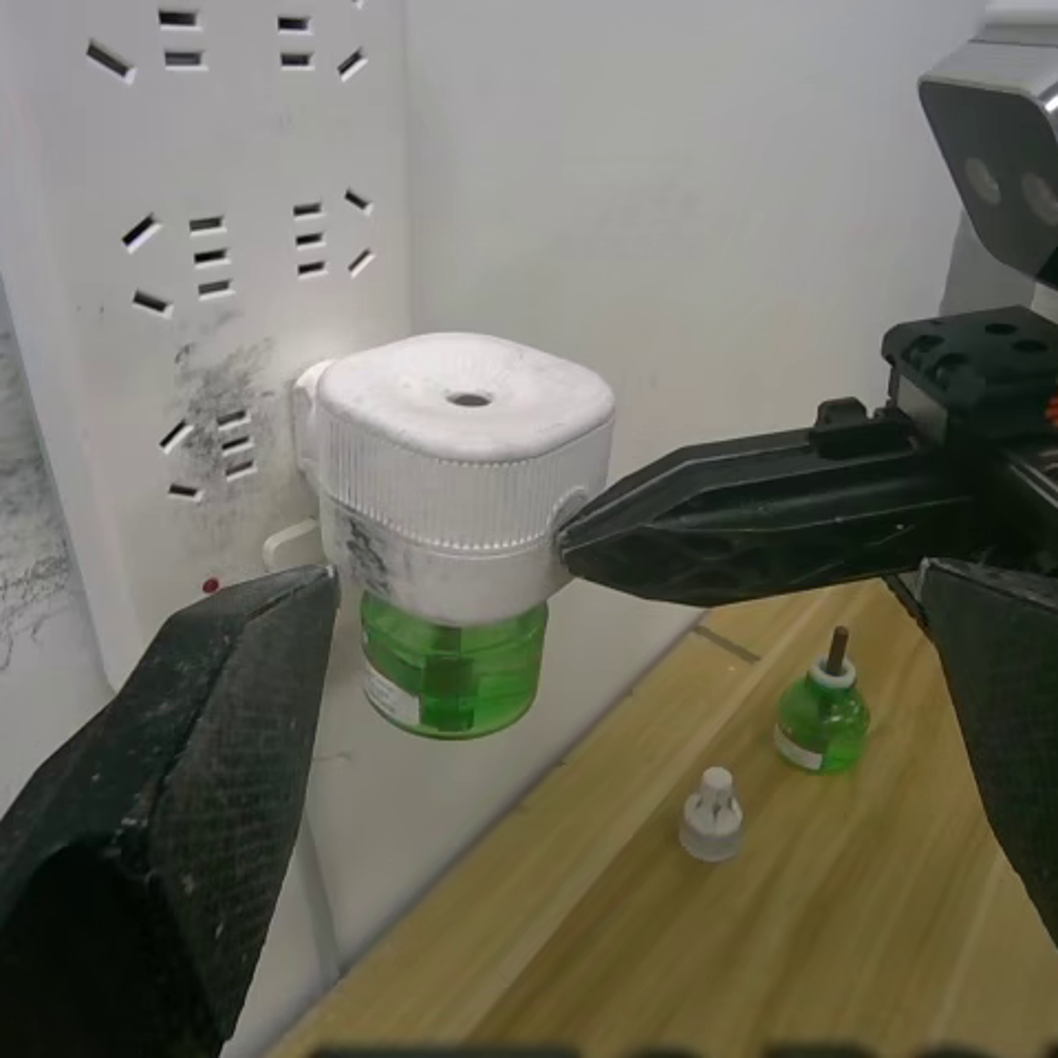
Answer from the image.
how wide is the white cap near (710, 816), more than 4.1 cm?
no
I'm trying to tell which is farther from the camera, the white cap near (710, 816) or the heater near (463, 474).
white cap
